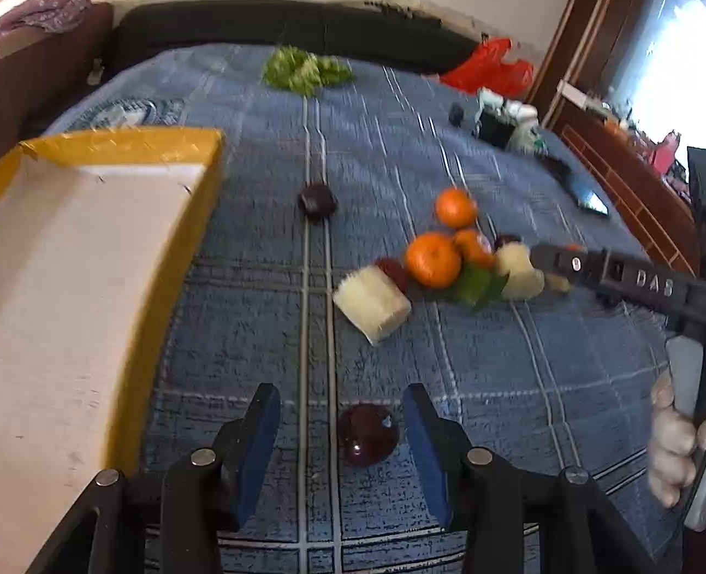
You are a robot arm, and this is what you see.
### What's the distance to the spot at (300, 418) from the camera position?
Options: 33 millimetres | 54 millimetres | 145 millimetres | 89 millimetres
145 millimetres

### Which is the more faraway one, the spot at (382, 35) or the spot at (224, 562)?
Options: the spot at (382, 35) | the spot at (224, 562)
the spot at (382, 35)

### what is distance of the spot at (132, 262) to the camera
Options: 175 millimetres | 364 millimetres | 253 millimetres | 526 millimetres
175 millimetres

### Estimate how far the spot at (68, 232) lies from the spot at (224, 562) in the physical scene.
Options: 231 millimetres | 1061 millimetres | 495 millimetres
231 millimetres

